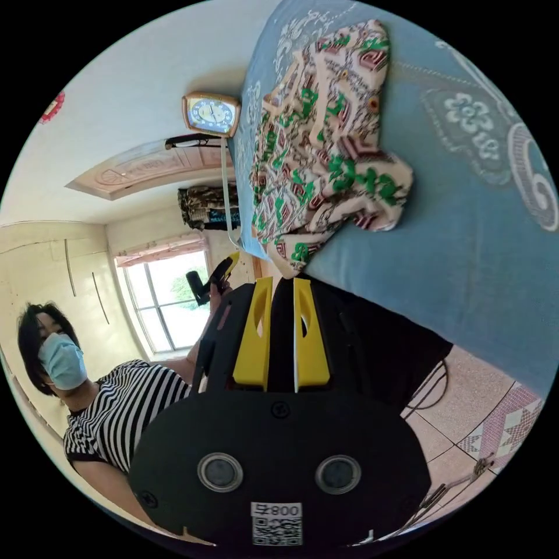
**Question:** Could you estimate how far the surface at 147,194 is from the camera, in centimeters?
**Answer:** 153.7 centimeters

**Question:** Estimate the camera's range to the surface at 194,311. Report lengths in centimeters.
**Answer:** 317.2 centimeters

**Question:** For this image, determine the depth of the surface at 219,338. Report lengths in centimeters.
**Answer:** 7.3 centimeters

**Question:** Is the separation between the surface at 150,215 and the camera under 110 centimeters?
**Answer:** no

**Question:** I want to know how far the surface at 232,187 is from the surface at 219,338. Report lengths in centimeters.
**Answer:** 226.4 centimeters

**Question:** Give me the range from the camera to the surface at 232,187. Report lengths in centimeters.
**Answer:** 184.7 centimeters

